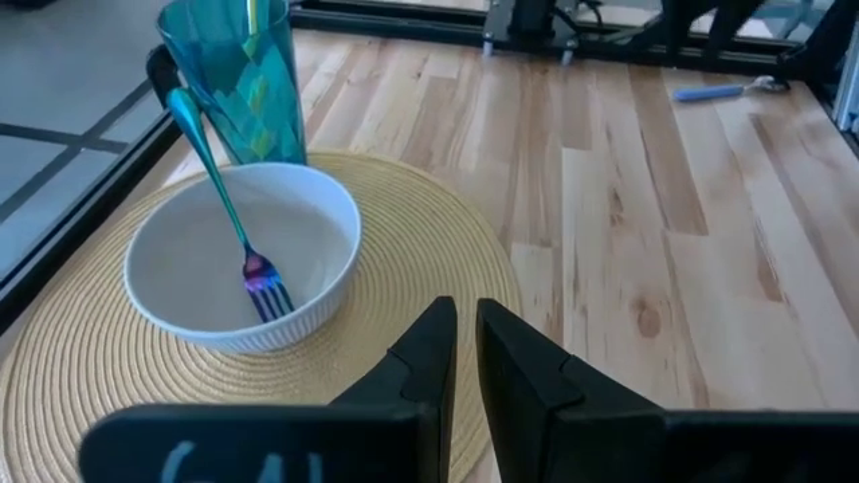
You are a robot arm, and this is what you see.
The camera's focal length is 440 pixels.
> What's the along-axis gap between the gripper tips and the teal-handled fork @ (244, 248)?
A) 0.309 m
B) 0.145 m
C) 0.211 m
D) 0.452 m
C)
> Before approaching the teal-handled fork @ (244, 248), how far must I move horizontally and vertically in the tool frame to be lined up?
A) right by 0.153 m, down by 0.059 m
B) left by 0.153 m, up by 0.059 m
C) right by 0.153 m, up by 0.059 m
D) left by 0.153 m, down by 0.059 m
D)
